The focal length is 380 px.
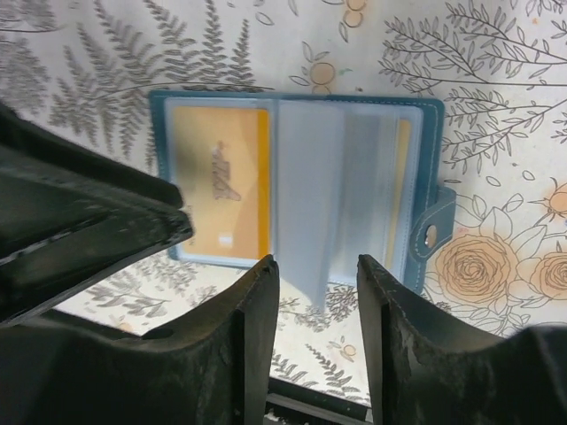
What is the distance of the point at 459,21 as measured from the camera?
16.5 cm

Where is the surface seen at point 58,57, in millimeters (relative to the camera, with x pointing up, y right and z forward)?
(97, -140, 253)

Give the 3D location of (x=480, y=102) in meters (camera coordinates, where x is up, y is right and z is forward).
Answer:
(0.051, 0.092, 0.170)

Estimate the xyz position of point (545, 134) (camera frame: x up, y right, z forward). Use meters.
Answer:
(0.036, 0.119, 0.163)

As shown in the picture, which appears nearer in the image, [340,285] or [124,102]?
[340,285]

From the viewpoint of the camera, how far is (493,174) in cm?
17.6

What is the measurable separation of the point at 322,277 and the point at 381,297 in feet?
0.386

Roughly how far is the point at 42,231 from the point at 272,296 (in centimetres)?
9.3

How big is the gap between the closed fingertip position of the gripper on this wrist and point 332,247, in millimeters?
57

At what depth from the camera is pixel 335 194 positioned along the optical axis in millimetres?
195

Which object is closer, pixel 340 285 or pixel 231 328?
pixel 231 328

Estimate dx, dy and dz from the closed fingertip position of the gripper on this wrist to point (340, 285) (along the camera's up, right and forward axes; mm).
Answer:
(-23, 20, 74)

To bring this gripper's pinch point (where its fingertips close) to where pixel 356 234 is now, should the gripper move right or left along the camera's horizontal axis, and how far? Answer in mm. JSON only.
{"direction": "right", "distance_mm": 25}

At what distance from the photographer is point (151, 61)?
0.229 meters

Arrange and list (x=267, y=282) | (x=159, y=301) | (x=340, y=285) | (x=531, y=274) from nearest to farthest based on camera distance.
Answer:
(x=267, y=282), (x=531, y=274), (x=340, y=285), (x=159, y=301)

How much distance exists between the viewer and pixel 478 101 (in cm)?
17.0

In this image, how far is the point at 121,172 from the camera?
0.194m

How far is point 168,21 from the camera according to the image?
0.218m

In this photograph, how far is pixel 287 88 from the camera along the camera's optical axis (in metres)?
0.203

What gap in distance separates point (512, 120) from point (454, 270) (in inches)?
3.15

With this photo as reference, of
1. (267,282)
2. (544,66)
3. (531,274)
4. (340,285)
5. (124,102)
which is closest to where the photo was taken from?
(267,282)

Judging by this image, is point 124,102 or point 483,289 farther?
point 124,102

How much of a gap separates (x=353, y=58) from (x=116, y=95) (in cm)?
14.8

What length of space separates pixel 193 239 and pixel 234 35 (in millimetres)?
116

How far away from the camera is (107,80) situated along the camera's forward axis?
244mm

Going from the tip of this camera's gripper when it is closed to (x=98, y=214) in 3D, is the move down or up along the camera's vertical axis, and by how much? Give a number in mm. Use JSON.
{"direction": "up", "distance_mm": 19}

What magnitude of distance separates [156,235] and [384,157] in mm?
110
